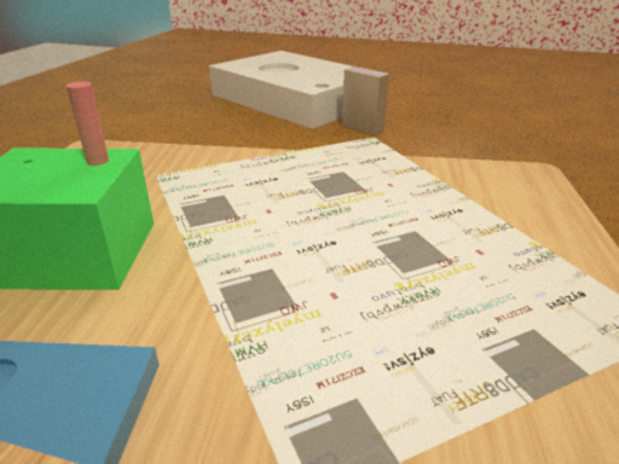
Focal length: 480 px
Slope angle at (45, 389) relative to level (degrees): 0
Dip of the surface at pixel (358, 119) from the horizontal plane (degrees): 90
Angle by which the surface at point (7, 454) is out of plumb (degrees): 90
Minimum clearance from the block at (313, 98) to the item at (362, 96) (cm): 1.7
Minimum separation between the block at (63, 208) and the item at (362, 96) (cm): 24.1
